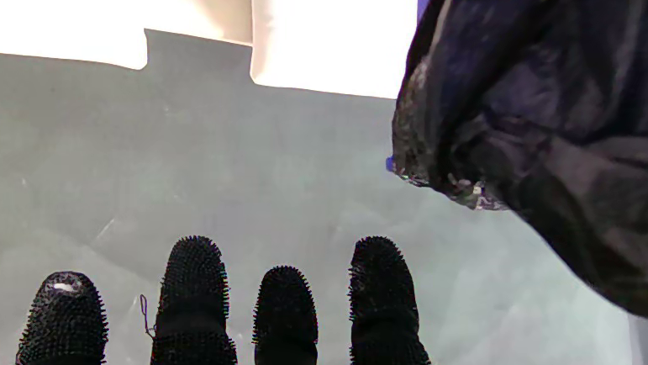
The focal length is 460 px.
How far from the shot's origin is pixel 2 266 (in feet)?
1.24

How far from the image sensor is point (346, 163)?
604 mm

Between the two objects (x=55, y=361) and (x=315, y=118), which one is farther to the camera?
(x=315, y=118)

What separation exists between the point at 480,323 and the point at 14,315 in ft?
2.02

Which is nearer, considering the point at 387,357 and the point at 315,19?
the point at 387,357

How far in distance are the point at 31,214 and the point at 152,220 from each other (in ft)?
0.36

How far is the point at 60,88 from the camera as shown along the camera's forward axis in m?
0.41

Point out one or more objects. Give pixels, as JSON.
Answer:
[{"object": "bag", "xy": [618, 105]}]

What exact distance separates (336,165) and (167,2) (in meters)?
0.27

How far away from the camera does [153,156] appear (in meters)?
0.46

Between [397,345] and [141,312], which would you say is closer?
[397,345]

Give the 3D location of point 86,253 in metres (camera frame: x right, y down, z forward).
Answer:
(-0.226, 0.067, 0.417)

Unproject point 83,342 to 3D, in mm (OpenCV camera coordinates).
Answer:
(-54, 36, 96)

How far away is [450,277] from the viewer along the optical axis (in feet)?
2.21

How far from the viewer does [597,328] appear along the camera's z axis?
93.3 cm

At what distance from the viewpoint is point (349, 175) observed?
60.5cm

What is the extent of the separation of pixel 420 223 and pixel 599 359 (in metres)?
0.58

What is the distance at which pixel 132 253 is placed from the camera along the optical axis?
17.38 inches
